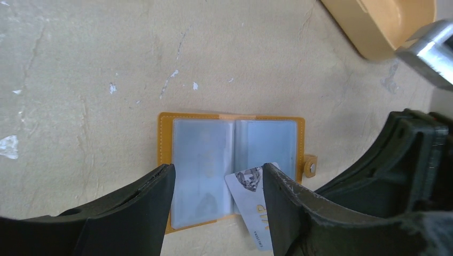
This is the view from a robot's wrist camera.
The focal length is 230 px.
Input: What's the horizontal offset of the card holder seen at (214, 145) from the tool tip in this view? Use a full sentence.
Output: To line the gripper up with the card holder seen at (214, 145), it needs to move 0.7 cm left.
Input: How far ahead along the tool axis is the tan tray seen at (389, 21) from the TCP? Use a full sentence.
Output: Only counting the approach direction, the tan tray seen at (389, 21) is forward of the fingertip plane by 22.7 cm.
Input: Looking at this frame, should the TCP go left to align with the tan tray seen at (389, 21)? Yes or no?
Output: no
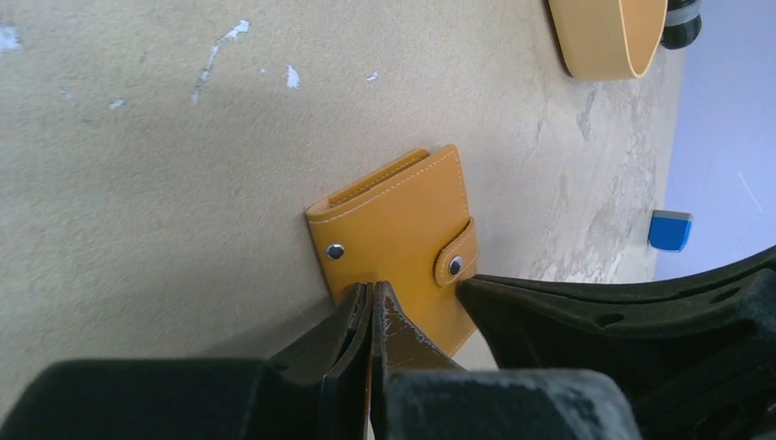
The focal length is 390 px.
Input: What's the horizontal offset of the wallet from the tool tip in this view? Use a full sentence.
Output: To line the gripper up with the wallet, it needs to move 0.7 cm right.
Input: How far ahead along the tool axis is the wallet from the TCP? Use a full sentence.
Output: Only counting the approach direction, the wallet is forward of the fingertip plane by 2.3 cm.
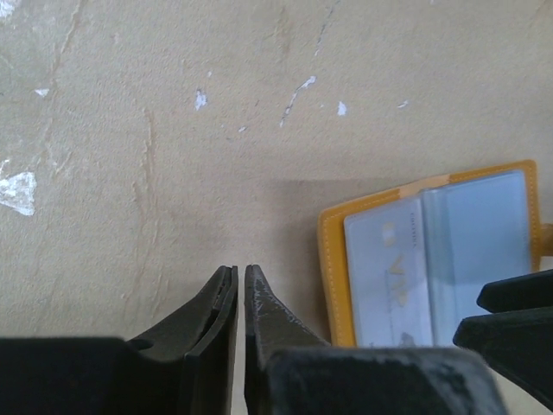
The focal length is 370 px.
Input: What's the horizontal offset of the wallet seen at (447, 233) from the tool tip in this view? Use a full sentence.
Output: To line the gripper up with the wallet seen at (447, 233), it needs to move 10.9 cm right.
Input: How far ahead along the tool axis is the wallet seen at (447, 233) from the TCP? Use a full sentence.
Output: Only counting the approach direction, the wallet seen at (447, 233) is forward of the fingertip plane by 4.4 cm.
